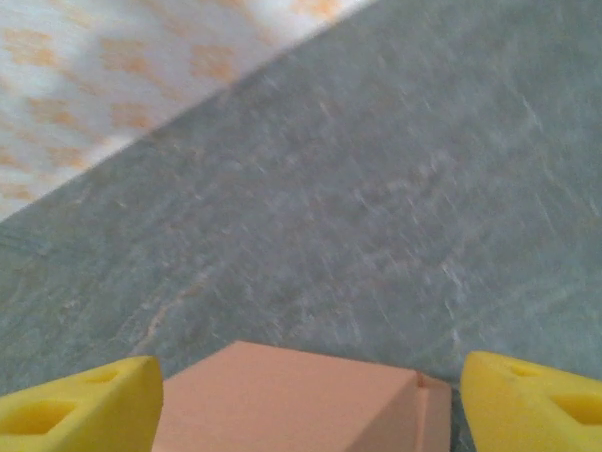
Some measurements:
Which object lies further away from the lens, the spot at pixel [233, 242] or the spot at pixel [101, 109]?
spot at pixel [101, 109]
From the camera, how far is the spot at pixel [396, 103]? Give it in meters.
0.336
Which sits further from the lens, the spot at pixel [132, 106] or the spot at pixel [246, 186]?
spot at pixel [132, 106]
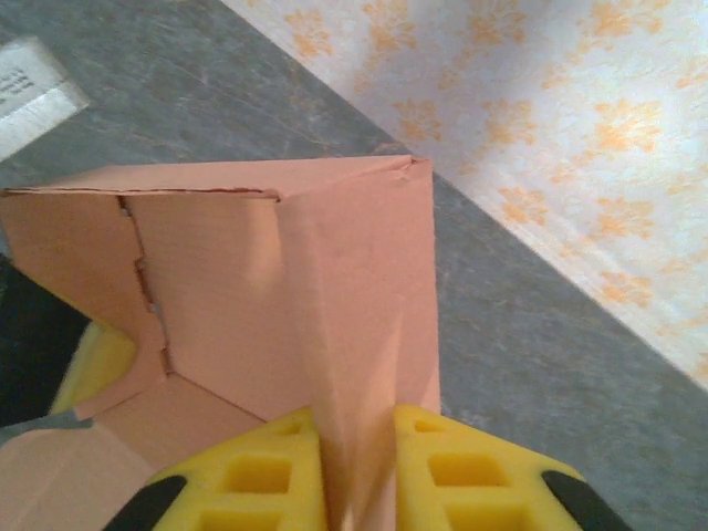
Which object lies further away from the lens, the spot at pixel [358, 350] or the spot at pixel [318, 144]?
spot at pixel [318, 144]
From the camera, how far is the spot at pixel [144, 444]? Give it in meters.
0.175
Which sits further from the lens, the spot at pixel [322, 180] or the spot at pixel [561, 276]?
spot at pixel [561, 276]
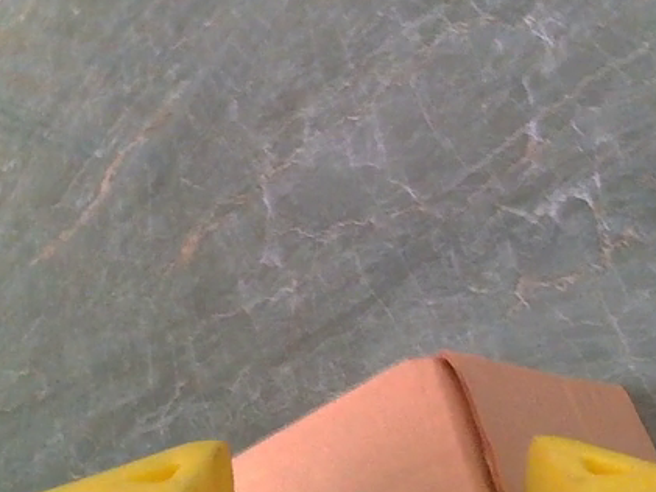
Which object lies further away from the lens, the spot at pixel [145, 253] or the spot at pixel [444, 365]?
spot at pixel [145, 253]
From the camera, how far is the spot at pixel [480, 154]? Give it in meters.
0.226
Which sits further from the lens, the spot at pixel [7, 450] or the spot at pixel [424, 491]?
spot at pixel [7, 450]
